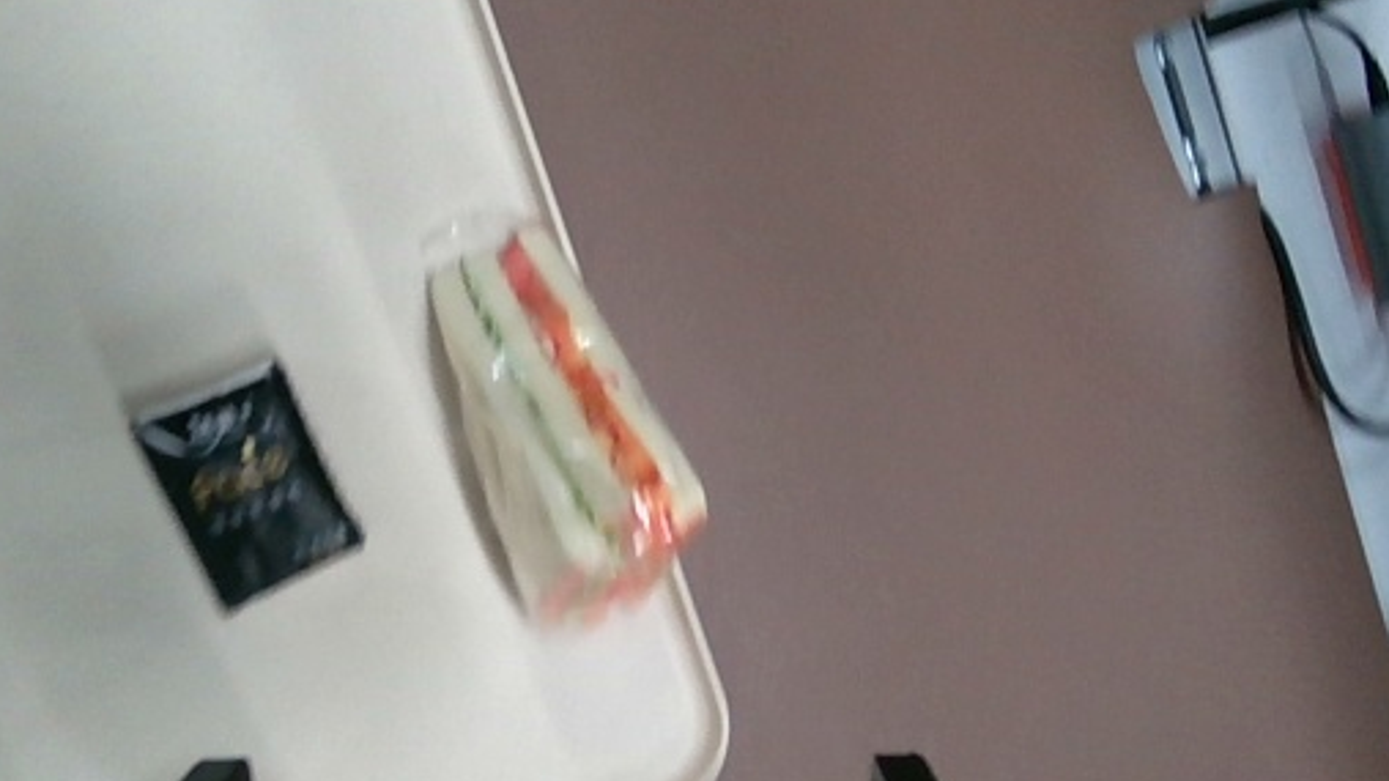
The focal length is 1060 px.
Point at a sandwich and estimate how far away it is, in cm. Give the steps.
Location: (565, 426)
Edges: (485, 247), (638, 605)
Span in the image = √((638 - 485)² + (605 - 247)²) = 389 px
Physical span ≈ 15.0 cm
Distance = focal length · physical span / span in the image = 1060 · 15.0 / 389 = 40.9 cm
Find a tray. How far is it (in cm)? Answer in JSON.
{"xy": [28, 157], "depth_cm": 36.3}
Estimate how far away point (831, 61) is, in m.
0.441
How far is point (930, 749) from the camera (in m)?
0.457
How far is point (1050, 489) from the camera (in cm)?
47.0
